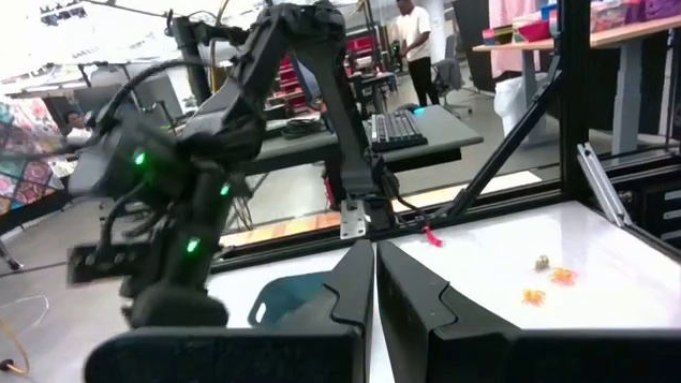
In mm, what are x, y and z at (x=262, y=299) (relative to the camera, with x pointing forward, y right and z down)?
(479, -108, 150)

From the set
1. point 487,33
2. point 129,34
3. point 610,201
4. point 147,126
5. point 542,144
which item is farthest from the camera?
point 129,34

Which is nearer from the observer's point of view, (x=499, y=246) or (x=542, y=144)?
(x=499, y=246)

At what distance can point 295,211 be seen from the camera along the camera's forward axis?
3.060 m

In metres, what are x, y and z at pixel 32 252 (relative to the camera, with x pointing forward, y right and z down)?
(3.703, -3.300, 0.656)

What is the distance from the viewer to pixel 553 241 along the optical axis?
52.4 centimetres

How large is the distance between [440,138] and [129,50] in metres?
5.283

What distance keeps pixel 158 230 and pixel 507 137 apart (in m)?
0.547

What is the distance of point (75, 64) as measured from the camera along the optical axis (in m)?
4.621

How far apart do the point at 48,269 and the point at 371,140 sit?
11.877 ft

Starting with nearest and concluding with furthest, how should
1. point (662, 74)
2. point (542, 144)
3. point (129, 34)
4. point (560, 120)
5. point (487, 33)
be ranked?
point (560, 120) → point (662, 74) → point (487, 33) → point (542, 144) → point (129, 34)

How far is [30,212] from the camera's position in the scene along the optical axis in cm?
457.0

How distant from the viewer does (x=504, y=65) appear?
12.100ft

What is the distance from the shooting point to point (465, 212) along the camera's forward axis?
637 millimetres

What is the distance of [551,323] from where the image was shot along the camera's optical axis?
0.388 m

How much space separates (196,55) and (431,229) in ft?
2.570

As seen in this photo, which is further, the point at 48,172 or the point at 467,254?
the point at 48,172

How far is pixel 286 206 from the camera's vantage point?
10.528 feet

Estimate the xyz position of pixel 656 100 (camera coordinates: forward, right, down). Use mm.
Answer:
(2248, 2078, -599)

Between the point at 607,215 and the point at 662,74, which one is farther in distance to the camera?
the point at 662,74

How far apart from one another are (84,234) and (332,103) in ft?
14.294

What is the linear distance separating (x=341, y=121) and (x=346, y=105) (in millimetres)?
29

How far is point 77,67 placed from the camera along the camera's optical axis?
15.192 feet
